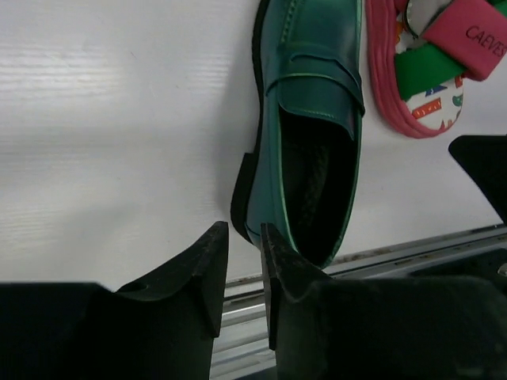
Is the list [the glossy dark green loafer at pixel [296, 182], the flip-flop at pixel [436, 43]] already sorted by image x from smallest to largest, with x growing rightward?
Answer:
yes
Wiping the photo from its right edge toward its left edge, which gets reached sooner, the glossy dark green loafer at pixel [296, 182] or the flip-flop at pixel [436, 43]?
Answer:
the flip-flop
